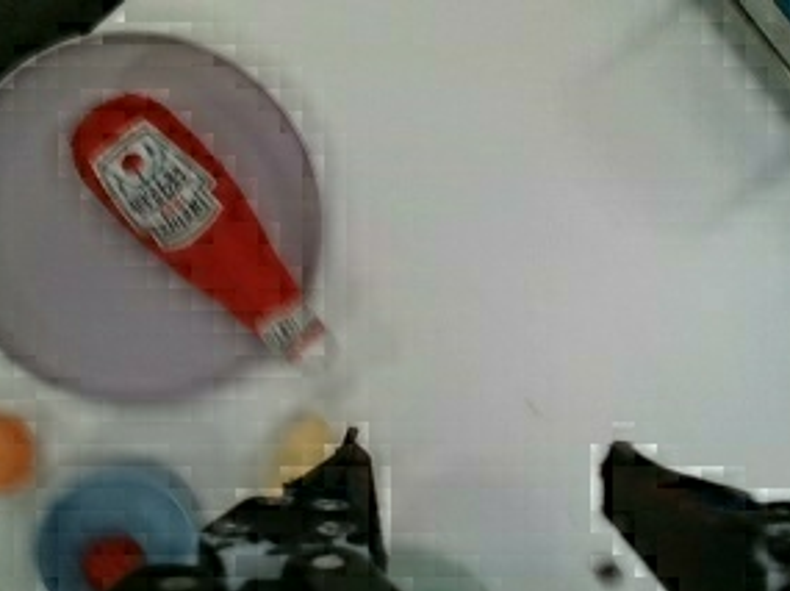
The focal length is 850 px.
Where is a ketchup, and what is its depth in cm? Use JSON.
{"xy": [151, 173], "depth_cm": 52.4}
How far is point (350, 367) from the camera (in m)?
0.568
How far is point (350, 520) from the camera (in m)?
0.128
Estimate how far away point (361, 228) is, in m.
0.563
